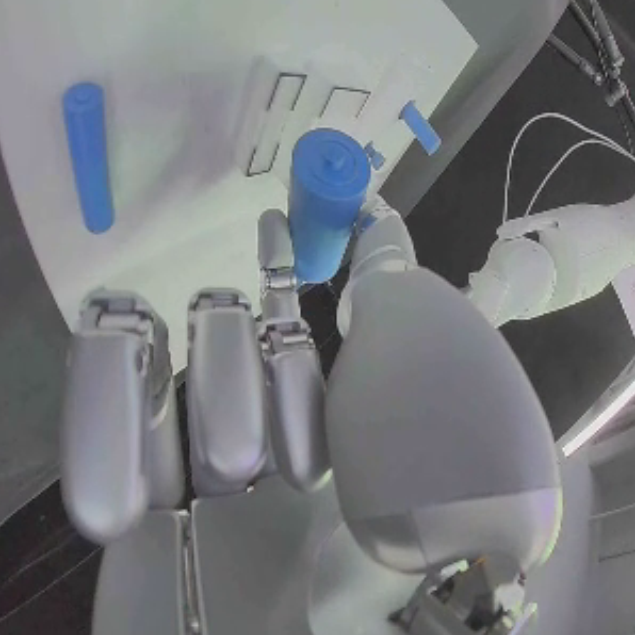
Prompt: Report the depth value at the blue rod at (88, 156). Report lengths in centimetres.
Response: ~7 cm.

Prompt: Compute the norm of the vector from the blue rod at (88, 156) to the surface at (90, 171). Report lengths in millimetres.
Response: ~5 mm.

